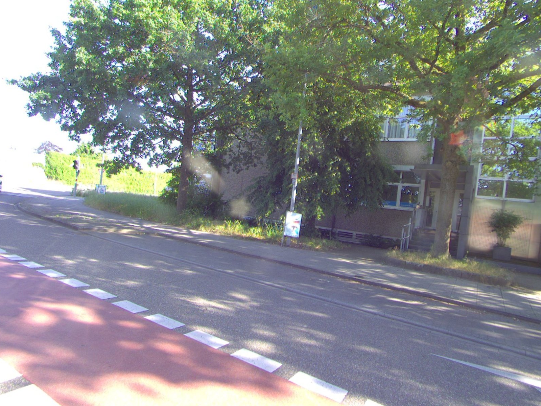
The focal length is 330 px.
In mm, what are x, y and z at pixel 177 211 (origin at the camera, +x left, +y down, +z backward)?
(4587, 406, -16573)

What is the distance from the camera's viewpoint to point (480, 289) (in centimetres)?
822

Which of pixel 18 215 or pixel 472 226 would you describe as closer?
pixel 18 215

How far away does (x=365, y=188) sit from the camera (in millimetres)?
15064

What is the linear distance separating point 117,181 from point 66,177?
10930 mm

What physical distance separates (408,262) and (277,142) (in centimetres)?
687

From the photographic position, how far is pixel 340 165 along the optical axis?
1583 centimetres

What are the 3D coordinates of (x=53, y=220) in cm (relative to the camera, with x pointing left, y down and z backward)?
(790, 63, -1235)

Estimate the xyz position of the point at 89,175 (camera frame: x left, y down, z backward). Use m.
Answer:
(35.38, -5.24, -66.44)

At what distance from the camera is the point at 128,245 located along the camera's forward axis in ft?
32.0

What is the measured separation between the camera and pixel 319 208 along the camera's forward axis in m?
13.5

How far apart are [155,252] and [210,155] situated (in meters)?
13.7

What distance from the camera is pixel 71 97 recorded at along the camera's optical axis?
12.9 meters

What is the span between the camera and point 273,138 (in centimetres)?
1275

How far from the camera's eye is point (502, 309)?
6.64 meters

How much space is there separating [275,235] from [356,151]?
517cm

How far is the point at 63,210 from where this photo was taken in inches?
629

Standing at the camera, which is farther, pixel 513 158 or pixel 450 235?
pixel 513 158

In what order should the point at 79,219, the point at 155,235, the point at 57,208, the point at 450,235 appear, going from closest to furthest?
the point at 450,235
the point at 155,235
the point at 79,219
the point at 57,208

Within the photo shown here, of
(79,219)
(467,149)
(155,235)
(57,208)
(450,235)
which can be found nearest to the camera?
(467,149)

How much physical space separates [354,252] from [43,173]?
213ft

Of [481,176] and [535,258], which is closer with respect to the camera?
[535,258]

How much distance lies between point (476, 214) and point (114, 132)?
19.3 m
